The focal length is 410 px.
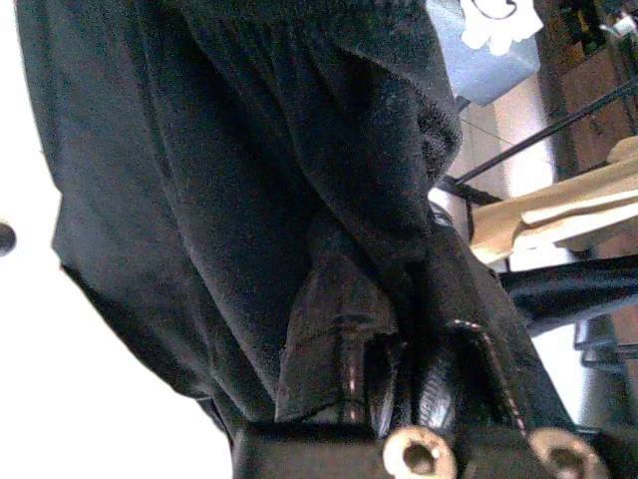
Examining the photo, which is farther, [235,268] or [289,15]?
[235,268]

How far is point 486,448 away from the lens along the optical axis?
5.5 centimetres

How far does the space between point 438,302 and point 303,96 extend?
0.142 feet

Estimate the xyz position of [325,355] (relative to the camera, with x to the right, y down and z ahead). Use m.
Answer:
(0.002, 0.018, 0.057)

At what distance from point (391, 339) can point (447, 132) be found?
42mm

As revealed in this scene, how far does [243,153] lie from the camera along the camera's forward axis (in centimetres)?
9.7

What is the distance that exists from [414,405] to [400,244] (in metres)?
0.027

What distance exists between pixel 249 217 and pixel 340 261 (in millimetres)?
36

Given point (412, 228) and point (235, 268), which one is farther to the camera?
point (235, 268)

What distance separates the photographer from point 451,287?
0.206 ft

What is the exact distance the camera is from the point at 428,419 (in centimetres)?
6.4

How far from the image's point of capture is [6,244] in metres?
0.649

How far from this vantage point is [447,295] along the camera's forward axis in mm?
62

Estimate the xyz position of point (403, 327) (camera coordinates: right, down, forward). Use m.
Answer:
(0.015, 0.016, 0.065)

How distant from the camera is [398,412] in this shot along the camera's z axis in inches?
2.61

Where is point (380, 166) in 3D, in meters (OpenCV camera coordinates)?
(0.011, -0.012, 0.069)

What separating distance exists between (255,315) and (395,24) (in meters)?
0.067

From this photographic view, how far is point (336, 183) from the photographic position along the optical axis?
73mm

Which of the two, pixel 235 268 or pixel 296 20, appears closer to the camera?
pixel 296 20

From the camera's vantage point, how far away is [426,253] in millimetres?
68
